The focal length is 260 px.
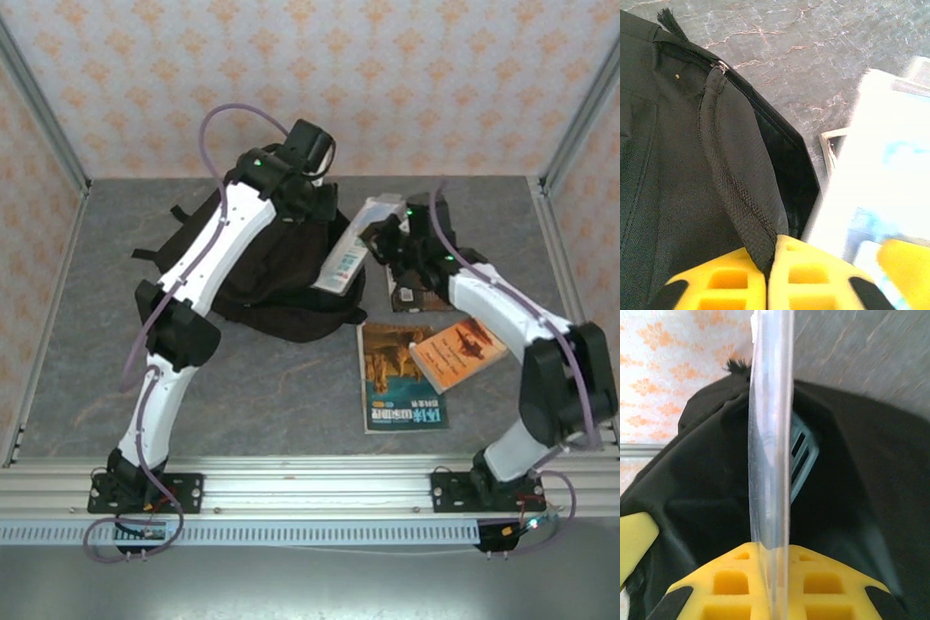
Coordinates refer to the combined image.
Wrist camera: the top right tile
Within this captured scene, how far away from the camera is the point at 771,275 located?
0.213 ft

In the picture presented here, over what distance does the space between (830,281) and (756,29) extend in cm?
33.0

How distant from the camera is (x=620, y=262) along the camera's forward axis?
18.3 cm

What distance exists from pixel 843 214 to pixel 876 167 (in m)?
0.032

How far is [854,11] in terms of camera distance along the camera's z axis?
0.374 metres

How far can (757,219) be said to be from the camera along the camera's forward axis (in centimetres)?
8.6

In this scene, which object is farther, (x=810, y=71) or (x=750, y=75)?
(x=810, y=71)

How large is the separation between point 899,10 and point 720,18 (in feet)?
0.918

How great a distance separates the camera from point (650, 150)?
0.713 ft

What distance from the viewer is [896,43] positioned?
15.37 inches

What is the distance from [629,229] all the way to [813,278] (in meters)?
0.174

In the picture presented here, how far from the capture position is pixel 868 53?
0.374m

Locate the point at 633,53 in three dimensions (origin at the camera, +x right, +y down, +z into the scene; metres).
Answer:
(-0.132, -0.095, 0.232)

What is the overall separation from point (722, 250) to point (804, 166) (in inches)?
3.90

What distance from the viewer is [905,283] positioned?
121mm

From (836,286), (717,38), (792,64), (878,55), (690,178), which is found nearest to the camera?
(836,286)

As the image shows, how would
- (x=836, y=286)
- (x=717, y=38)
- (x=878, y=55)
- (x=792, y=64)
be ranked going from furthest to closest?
(x=878, y=55) > (x=792, y=64) > (x=717, y=38) > (x=836, y=286)

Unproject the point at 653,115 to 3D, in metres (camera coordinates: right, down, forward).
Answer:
(-0.111, -0.036, 0.227)

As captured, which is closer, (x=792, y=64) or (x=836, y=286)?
(x=836, y=286)

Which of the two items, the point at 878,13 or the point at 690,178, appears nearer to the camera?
the point at 690,178

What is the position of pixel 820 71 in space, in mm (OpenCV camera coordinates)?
(62, -114, 349)

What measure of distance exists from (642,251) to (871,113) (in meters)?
0.193

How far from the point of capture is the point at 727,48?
12.38 inches
